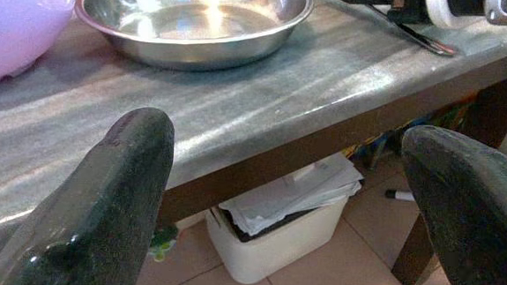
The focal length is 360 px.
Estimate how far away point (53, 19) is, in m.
0.189
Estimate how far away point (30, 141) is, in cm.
16.4
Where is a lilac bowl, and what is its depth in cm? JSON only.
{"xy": [36, 9], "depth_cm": 17.4}
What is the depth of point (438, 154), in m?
0.082
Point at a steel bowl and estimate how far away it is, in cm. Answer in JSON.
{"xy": [189, 18], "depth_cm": 27.3}
